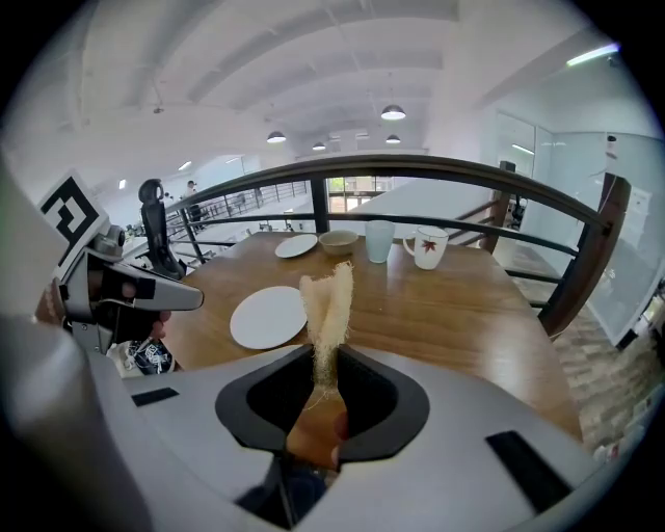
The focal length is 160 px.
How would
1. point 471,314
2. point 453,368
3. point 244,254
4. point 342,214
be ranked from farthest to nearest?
point 342,214 > point 244,254 > point 471,314 > point 453,368

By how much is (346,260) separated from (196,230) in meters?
4.563

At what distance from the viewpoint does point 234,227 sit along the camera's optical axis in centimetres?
342.4

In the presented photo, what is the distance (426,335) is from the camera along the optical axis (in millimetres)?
221

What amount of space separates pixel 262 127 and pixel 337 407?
5.066 meters

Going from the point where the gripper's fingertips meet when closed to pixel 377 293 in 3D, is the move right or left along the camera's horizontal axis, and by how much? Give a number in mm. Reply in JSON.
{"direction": "right", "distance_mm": 101}

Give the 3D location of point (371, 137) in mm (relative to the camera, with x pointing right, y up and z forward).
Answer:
(1091, 3608, 3580)

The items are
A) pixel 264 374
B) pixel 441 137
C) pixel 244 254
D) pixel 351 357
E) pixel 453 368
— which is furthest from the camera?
pixel 441 137

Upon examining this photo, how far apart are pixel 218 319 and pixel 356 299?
11.49 inches

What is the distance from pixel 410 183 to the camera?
156.2 centimetres

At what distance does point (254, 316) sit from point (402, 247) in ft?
1.473

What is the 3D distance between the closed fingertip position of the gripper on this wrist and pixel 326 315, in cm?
1.9

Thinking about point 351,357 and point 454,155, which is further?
point 454,155

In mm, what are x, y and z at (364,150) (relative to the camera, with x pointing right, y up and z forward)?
(916, 3360, 3852)

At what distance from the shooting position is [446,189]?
1475mm

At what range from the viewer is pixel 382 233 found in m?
0.375

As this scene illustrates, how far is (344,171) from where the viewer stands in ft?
1.758

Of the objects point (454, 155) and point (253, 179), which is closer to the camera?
point (253, 179)

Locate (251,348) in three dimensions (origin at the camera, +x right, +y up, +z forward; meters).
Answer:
(-0.128, -0.130, 0.220)

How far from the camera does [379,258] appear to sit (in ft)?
1.340

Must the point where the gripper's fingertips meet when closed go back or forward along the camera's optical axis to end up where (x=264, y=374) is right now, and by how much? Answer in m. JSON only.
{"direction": "back", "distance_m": 0.044}

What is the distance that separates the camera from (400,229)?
5.055 feet

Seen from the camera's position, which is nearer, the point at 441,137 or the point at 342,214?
the point at 342,214

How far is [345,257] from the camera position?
452 millimetres

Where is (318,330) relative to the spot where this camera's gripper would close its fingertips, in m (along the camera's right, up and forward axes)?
(-0.003, 0.008, 0.000)

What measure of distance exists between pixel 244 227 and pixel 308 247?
3731 millimetres

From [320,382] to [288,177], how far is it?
0.719 metres
